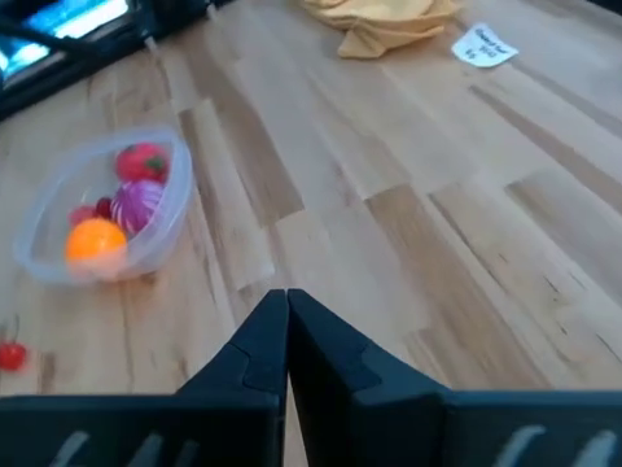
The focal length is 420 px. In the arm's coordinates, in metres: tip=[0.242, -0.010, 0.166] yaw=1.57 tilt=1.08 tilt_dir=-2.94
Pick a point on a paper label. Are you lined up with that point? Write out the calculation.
Paper label: at (480, 49)
Spot straight below the gripper: (381, 455)
Error right in the picture ~ 0.156 m
Error up in the picture ~ 0.335 m
Picture right, in the arm's axes = (cos(yaw), sin(yaw)) = (cos(1.57), sin(1.57)) = (0.001, 1.000)
Picture up, in the arm's axes = (-sin(yaw), cos(yaw)) = (-1.000, 0.001)
Move = error right * picture right + error up * picture up = 0.156 * (0.001, 1.000) + 0.335 * (-1.000, 0.001) = (-0.335, 0.156) m
New position = tip + move = (0.242, -0.010) + (-0.335, 0.156) = (-0.093, 0.146) m
Length of the move = sqrt((-0.335)**2 + 0.156**2) = 0.370 m
Lined up (within 0.02 m)? 0.370 >= 0.02, so no
